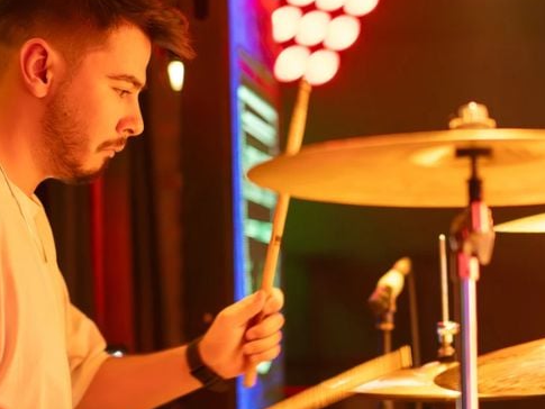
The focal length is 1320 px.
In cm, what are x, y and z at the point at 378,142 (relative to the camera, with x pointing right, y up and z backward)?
(13, 7, -158)

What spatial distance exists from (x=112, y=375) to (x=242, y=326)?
0.95 ft

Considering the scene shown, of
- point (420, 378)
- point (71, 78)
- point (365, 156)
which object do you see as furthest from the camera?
point (420, 378)

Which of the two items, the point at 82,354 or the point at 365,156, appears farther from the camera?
the point at 82,354

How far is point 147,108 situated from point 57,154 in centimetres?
173

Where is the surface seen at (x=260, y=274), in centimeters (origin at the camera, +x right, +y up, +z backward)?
(-4, -22, -407)

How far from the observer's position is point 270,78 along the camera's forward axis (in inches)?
166

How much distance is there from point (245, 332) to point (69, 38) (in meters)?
0.59

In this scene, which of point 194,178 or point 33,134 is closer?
point 33,134

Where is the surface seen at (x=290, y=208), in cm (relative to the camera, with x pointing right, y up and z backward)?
(6, -1, -417)

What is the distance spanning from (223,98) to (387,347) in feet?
3.09

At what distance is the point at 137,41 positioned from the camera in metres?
2.29

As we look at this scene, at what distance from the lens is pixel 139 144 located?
3.96m

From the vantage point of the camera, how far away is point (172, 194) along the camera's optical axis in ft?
12.9

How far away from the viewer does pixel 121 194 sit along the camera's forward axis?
3966 millimetres

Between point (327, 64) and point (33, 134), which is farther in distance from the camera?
point (327, 64)

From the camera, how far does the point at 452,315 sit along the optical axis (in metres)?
4.21

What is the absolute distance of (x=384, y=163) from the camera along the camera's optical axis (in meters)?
1.67

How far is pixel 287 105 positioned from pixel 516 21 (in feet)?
2.54

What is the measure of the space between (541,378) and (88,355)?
35.4 inches

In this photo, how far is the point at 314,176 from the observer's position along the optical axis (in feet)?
5.59

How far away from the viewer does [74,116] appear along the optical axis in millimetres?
2234

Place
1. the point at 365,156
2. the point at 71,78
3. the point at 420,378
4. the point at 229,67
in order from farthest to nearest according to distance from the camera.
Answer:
the point at 229,67, the point at 420,378, the point at 71,78, the point at 365,156
